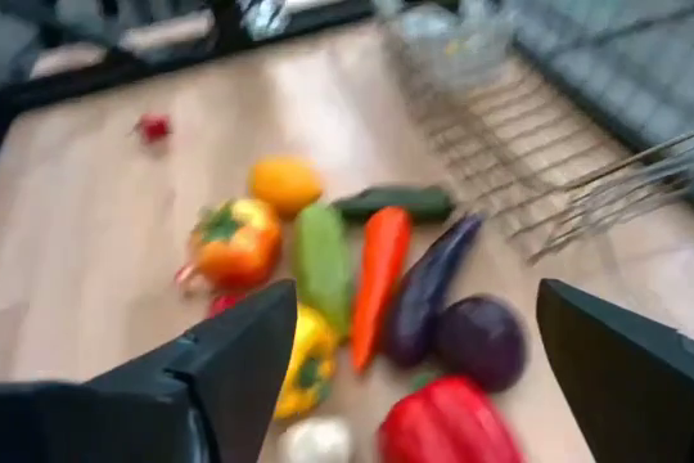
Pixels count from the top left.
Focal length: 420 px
Out of reach or not: with a 32 centimeters straight-line reach from the fingertips, is the yellow pepper near (x=306, y=385) out of reach? -> nope
To put the glossy red pepper near (x=444, y=426) where the lemon is, should it go right or left in the photo? -> left
Does the glossy red pepper near (x=444, y=426) have to move farther from or closer to the camera to get to the lemon? -> farther
When the lemon is moved to the glossy red pepper near (x=444, y=426), is the motion up or down in the image? -> down
